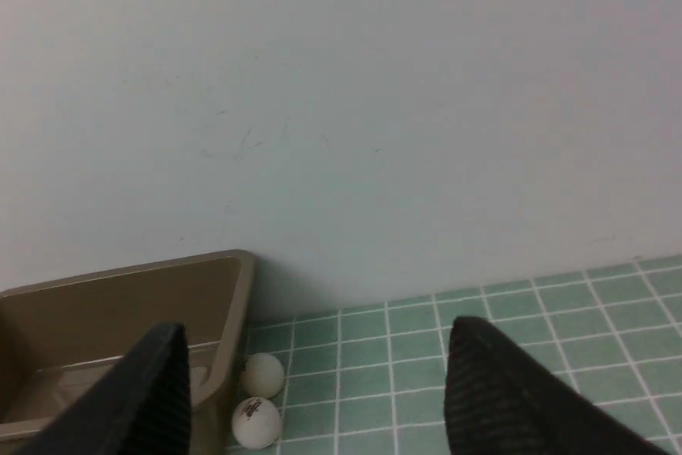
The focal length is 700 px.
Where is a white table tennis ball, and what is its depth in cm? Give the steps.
Location: (255, 415)
Opposite edges: (231, 423), (280, 423)
Size in pixels = 280 - 231 = 49 px
True size ≈ 3.9 cm
Distance = focal length · true size / size in pixels = 700 · 3.9 / 49 = 55.7 cm
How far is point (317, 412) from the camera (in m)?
0.596
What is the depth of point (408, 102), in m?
0.624
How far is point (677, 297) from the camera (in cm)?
61.4
